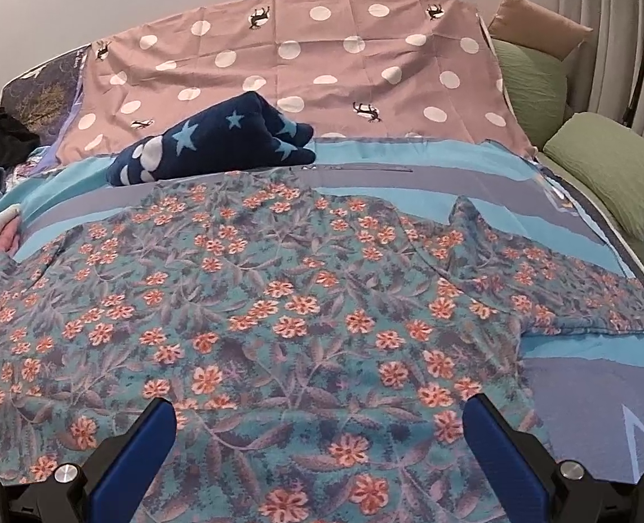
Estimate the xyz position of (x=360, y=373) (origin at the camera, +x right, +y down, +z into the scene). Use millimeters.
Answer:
(22, 62, 187)

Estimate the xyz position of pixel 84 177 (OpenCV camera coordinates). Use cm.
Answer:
(-50.5, -19.7, 60.8)

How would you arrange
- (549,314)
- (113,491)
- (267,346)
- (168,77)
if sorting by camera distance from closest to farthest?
(113,491)
(267,346)
(549,314)
(168,77)

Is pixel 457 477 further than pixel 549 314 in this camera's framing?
No

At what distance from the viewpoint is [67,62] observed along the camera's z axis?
2.975 ft

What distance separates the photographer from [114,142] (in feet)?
2.519

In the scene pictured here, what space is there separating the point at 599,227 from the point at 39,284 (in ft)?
2.770

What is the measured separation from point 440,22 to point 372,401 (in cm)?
122.5

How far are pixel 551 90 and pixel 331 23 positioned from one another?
81.5 centimetres

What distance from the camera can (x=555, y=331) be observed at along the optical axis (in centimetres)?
22.1

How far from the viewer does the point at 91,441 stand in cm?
13.2

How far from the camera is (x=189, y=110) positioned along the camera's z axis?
836 millimetres

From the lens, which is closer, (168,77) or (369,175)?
(369,175)

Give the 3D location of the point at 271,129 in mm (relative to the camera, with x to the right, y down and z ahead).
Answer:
(-75, -199, 493)

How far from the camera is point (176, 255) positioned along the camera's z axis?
11.30 inches

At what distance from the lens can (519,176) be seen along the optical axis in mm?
563

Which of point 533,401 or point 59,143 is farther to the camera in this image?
point 59,143

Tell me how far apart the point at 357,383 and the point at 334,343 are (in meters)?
0.032

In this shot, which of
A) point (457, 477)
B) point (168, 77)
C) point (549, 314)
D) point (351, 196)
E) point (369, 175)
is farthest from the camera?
point (168, 77)

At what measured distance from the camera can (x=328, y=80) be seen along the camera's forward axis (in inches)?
35.47

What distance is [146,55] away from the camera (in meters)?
0.927

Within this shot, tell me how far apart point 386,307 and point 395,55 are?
0.976 m

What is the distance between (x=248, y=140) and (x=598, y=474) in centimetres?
51.1
